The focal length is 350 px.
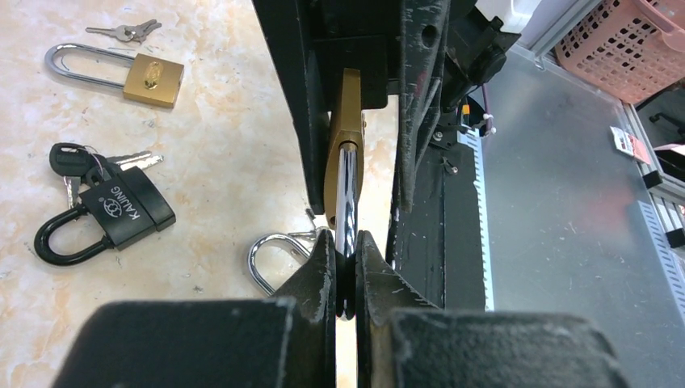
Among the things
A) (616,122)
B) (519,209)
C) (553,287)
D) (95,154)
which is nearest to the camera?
(95,154)

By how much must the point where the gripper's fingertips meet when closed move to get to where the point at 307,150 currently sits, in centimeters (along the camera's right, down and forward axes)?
(-2.0, -4.0, 1.9)

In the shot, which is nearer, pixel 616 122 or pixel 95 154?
pixel 95 154

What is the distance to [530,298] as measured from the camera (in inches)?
16.21

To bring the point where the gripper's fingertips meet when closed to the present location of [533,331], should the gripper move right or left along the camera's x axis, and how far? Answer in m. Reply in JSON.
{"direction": "right", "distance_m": 0.017}

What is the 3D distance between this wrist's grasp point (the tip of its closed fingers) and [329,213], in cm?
1.7

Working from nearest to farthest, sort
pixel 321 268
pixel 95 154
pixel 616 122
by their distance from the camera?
pixel 321 268 → pixel 95 154 → pixel 616 122

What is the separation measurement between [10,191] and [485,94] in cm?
59.3

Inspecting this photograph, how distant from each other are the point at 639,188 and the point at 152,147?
2.596ft

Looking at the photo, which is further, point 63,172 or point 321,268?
point 63,172

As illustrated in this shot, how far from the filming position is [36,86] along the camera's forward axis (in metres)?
0.315

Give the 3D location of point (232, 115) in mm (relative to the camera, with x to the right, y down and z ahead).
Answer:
(-127, -86, 381)

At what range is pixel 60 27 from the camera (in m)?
0.352

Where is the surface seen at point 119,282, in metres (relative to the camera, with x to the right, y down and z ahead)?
(-0.176, 0.068, 0.266)

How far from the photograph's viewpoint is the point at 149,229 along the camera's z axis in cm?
27.6

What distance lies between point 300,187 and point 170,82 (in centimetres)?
17.3

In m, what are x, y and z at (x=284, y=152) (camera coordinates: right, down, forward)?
(-0.070, -0.046, 0.385)

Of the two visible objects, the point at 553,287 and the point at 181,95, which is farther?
the point at 553,287

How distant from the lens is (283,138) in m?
0.392

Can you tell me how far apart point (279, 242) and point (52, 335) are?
0.575 feet

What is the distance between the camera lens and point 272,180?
1.185 feet

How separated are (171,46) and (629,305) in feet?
2.206

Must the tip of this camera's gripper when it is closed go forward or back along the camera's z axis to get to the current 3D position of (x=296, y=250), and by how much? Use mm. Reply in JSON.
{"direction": "forward", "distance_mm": 186}

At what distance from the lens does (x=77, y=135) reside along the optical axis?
307mm

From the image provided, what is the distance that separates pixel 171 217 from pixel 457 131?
15.42 inches

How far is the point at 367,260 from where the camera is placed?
0.348 ft

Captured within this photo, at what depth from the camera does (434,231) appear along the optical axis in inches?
16.05
